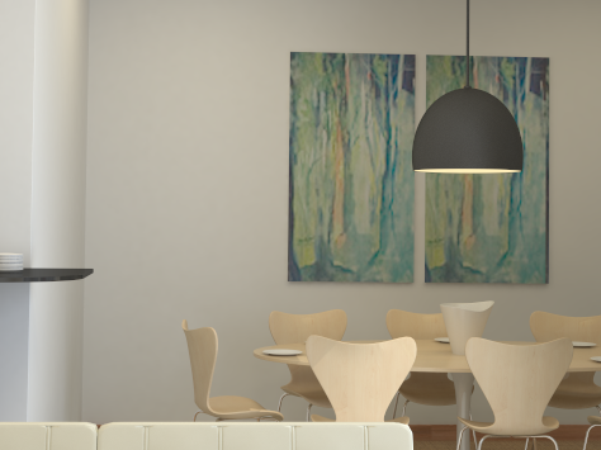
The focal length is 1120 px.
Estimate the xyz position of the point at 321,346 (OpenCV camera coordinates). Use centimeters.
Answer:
(10, 56, 522)

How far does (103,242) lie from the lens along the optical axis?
23.7 ft

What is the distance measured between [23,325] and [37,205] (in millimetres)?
538

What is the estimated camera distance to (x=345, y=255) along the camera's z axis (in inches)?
290

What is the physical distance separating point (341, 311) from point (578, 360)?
148cm

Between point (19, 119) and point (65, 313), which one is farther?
point (65, 313)

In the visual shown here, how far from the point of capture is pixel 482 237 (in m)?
7.45

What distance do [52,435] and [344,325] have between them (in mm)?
4062

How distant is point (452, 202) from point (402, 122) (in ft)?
2.03

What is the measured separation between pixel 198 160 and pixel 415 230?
4.91 feet

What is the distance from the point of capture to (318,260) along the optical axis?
24.1ft

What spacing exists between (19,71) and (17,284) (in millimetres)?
907

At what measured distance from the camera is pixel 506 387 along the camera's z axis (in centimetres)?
526

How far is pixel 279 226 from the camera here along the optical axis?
7343 millimetres

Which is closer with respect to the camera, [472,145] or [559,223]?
[472,145]

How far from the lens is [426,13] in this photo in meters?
7.43

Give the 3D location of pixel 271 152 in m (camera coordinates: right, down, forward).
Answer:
(-0.19, -0.47, 7.33)

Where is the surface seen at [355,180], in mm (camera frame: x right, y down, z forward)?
(361, -293, 7372)

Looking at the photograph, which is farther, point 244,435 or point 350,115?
point 350,115

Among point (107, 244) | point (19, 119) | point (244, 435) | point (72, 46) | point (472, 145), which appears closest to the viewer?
point (244, 435)

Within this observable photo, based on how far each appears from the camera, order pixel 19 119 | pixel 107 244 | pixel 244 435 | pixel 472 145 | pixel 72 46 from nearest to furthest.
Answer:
pixel 244 435 < pixel 19 119 < pixel 472 145 < pixel 72 46 < pixel 107 244

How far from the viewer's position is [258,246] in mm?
7329

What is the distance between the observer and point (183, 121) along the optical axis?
23.9 ft
